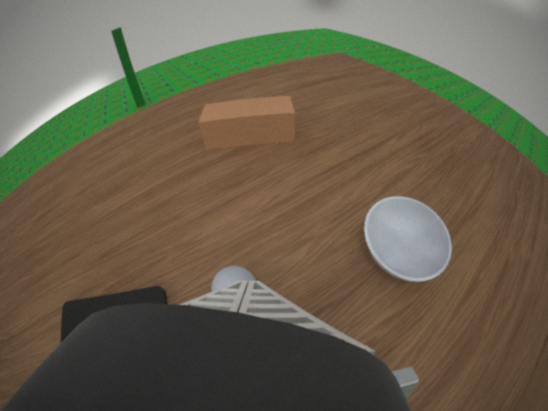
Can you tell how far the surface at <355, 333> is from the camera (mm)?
181 millimeters
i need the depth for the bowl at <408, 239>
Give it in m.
0.233 meters
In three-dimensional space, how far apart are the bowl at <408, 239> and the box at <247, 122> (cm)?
25.7 centimeters
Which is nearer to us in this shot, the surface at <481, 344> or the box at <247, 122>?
the surface at <481, 344>
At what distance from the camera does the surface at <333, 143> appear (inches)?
13.8 inches
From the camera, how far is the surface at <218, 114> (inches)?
12.8 inches
